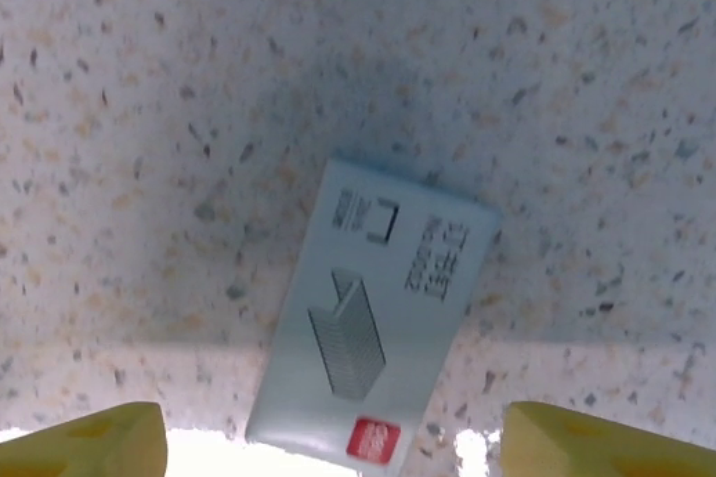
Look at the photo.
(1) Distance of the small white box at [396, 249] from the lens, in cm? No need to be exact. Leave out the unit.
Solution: 9
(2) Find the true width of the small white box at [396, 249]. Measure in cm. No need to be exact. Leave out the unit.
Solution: 3
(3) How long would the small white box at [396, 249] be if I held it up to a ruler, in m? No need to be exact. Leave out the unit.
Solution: 0.05
